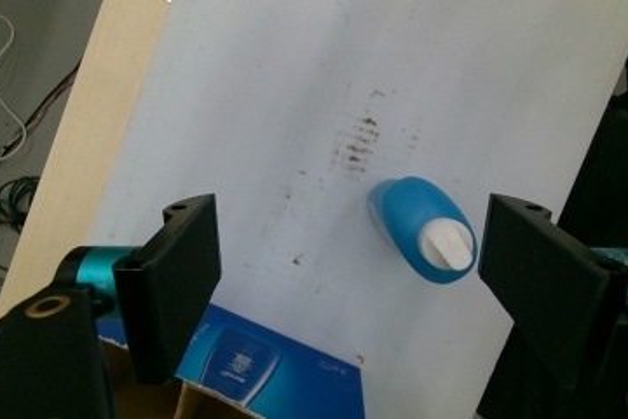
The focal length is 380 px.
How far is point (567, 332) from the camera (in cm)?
7.4
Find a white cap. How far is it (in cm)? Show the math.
Pixel: (447, 243)
Edges: (421, 244), (471, 244)
Apparent size = 471 - 421 = 50 px
Physical size ≈ 3.1 cm
Depth = focal length * physical size / apparent size = 380 * 3.1 / 50 = 23.6 cm
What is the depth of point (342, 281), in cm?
43.9
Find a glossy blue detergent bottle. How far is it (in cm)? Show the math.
Pixel: (419, 219)
Edges: (399, 250), (451, 201)
Apparent size = sqrt((451 - 399)^2 + (250 - 201)^2) = 71 px
Physical size ≈ 5.0 cm
Depth = focal length * physical size / apparent size = 380 * 5.0 / 71 = 26.8 cm
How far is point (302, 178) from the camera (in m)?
0.44
